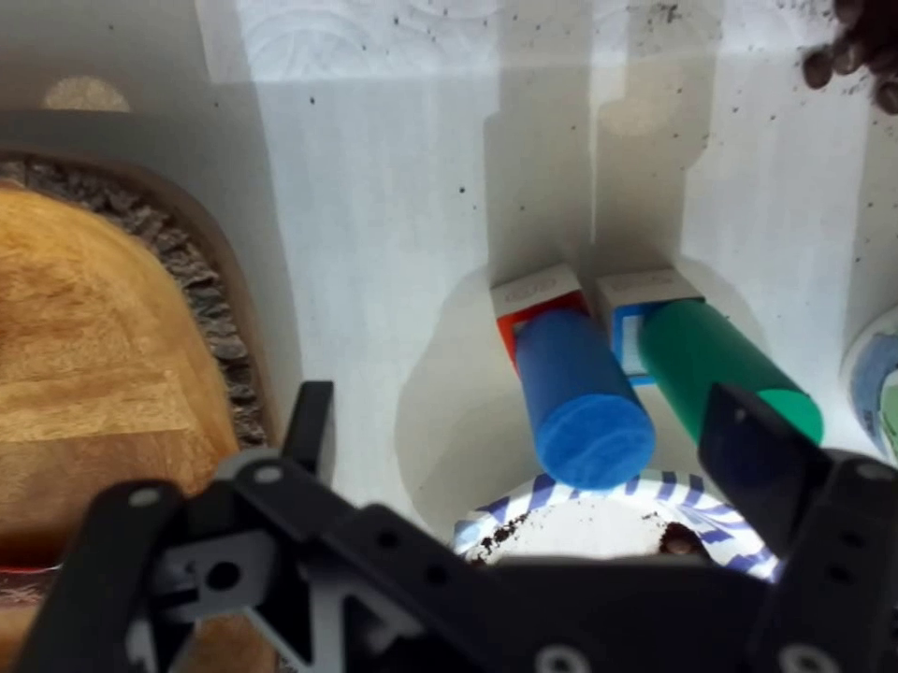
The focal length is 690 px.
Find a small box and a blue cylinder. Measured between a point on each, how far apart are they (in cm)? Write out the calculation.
Small box: pixel (546, 291), depth: about 22.8 cm
Blue cylinder: pixel (592, 426), depth: about 17.1 cm
Gap in the image plane: about 3.8 cm
Depth gap = 22.8 - 17.1 = 5.7 cm
Total distance = sqrt(gap in the image plane^2 + depth gap^2) = sqrt(3.8^2 + 5.7^2) = 6.9 cm
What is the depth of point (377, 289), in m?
0.256
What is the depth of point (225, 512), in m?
0.113
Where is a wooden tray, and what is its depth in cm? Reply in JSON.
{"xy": [31, 297], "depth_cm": 24.9}
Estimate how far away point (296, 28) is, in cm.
22.1
